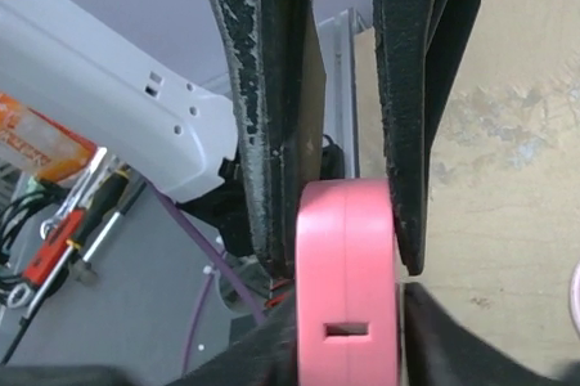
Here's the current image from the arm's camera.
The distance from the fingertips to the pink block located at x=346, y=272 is 2 in.
